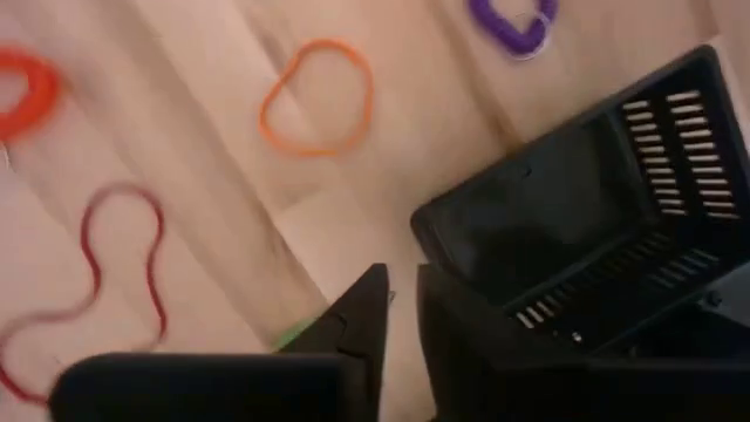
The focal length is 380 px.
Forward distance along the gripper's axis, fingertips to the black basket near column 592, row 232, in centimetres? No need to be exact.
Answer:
11 cm more.
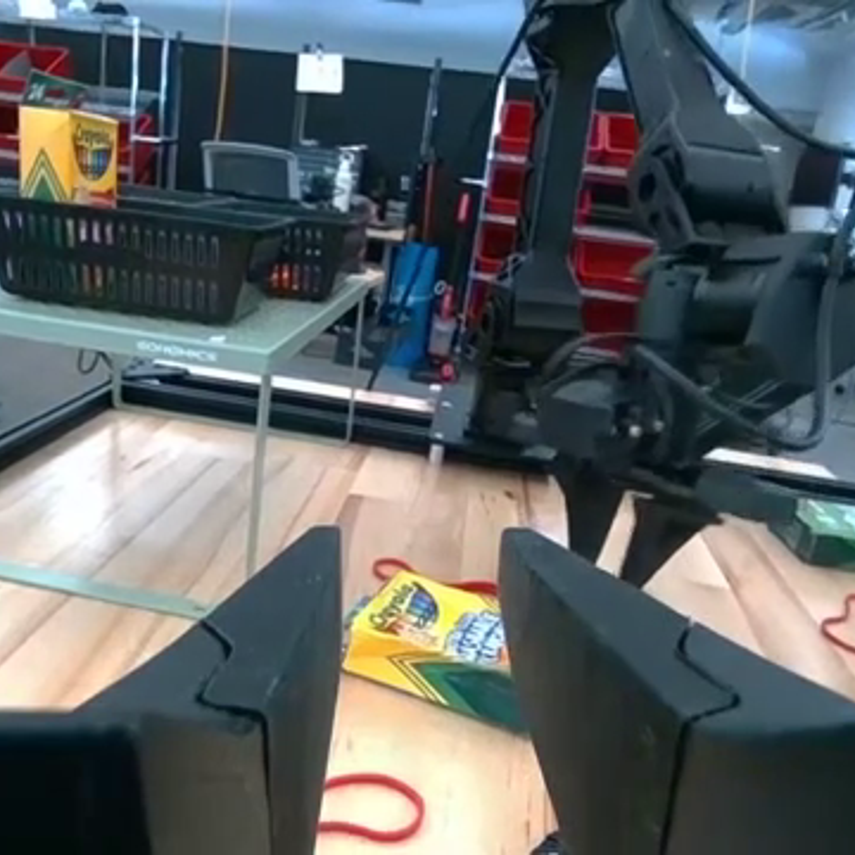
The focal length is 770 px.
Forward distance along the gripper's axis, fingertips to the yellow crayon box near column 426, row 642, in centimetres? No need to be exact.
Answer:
22 cm more.
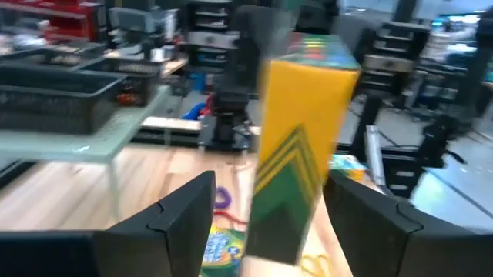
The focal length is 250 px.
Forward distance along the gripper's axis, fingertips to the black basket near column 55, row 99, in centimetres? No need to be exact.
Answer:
16 cm more.
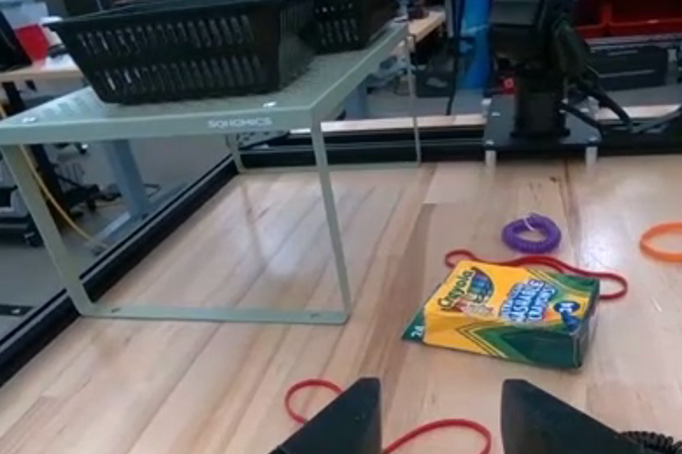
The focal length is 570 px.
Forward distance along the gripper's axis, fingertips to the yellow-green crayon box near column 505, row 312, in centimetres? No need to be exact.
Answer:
24 cm more.
